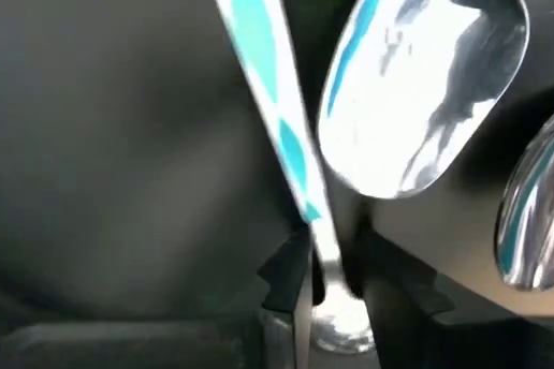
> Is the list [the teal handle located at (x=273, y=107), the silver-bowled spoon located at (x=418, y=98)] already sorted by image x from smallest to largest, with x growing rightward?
yes
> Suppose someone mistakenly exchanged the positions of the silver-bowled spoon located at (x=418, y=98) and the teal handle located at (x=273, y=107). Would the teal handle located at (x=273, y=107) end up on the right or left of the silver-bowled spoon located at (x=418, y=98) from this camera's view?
right
